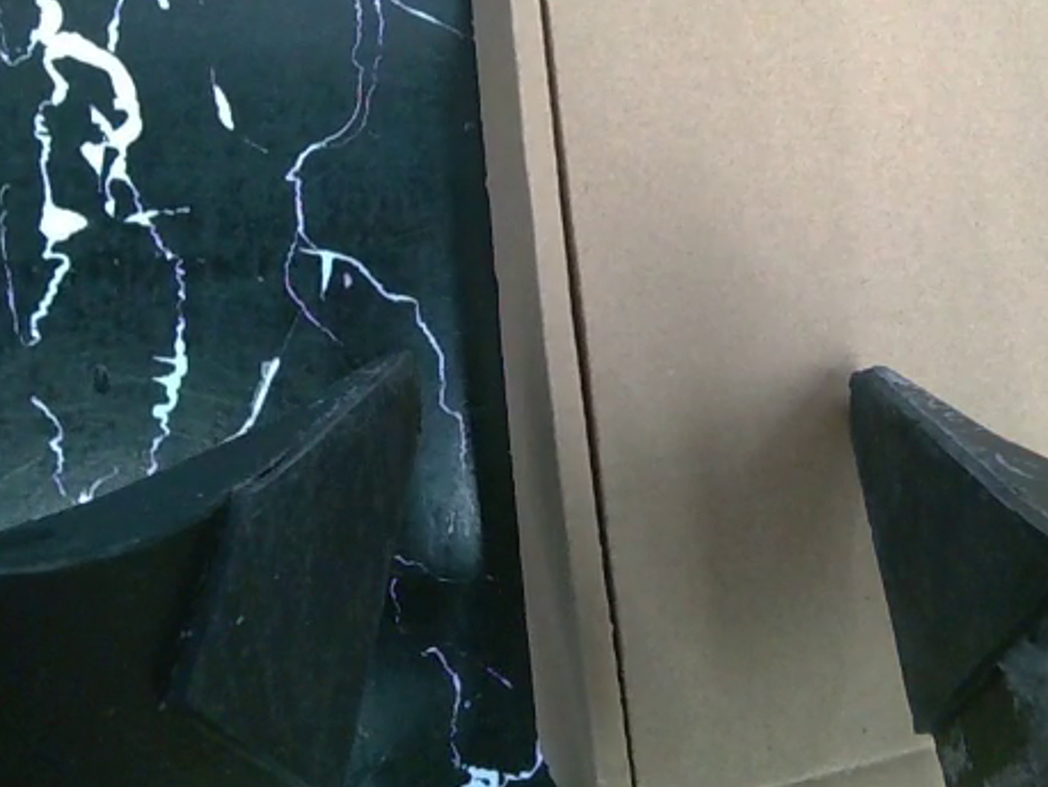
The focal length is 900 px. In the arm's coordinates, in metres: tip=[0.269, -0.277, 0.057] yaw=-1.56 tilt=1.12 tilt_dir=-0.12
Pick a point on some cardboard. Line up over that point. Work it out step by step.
Cardboard: at (969, 85)
Going straight down, the gripper lands at: (637, 391)
Error right in the image ≈ 0.061 m
Error up in the image ≈ 0.059 m
Image right, in the arm's axes = (cos(yaw), sin(yaw)) = (cos(-1.56), sin(-1.56)) = (0.011, -1.000)
Image up, in the arm's axes = (-sin(yaw), cos(yaw)) = (1.000, 0.011)
Move = error right × image right + error up × image up = 0.061 × (0.011, -1.000) + 0.059 × (1.000, 0.011) = (0.060, -0.060) m
New position = tip + move = (0.269, -0.277) + (0.060, -0.060) = (0.329, -0.337) m
Length of the move = √(0.060² + (-0.060)²) = 0.085 m
Lined up before the move (within 0.02 m)? 0.085 ≥ 0.02, so no
